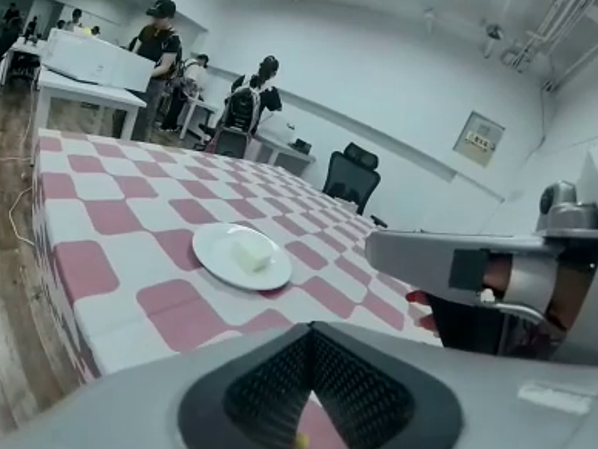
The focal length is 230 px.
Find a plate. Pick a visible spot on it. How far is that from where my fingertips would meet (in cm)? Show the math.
Where the fingertips would meet: pixel (318, 319), depth ≈ 11.0 cm
Plate: pixel (218, 258), depth ≈ 30.2 cm
Ahead = object depth − fingertip depth = 30.2 − 11.0 = 19.2 cm
Right of the fingertips ≈ -12.2 cm
Down from the fingertips ≈ 0.8 cm
Distance = √(ahead² + right² + down²) = √(19.2² + (-12.2)² + 0.8²) = 22.8 cm
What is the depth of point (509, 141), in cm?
216.1
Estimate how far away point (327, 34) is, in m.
2.980
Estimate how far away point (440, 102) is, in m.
2.480
